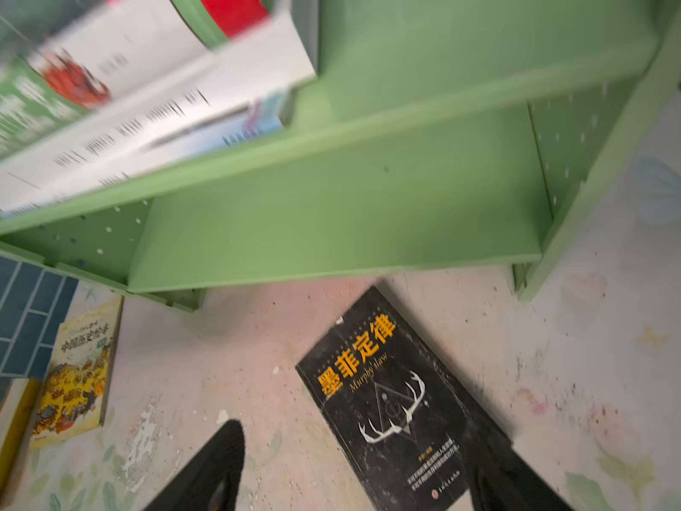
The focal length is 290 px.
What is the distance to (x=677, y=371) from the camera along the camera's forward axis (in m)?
0.248

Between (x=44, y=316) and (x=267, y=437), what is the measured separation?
0.646 meters

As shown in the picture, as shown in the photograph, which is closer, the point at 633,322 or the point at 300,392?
the point at 633,322

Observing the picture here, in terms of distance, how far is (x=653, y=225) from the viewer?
29.9cm

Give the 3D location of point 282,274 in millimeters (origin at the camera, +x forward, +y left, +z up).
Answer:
(305, 61, -20)

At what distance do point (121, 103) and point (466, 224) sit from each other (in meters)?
0.252

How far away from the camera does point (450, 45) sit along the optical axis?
12.2cm

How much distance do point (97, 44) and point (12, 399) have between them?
698mm

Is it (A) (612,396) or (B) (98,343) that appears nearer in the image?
(A) (612,396)

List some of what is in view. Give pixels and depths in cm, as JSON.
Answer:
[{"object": "black book", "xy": [393, 398], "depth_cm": 32.4}]

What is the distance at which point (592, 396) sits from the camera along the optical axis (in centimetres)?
26.5

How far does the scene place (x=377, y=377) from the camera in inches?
13.40

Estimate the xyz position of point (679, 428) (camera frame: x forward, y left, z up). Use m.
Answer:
(0.234, -0.294, -0.140)

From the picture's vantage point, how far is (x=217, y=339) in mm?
466

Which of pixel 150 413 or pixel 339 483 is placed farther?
pixel 150 413

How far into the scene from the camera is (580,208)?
16.2 centimetres

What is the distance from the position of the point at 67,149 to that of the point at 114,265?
0.814 ft

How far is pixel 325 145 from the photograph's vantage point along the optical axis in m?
0.143
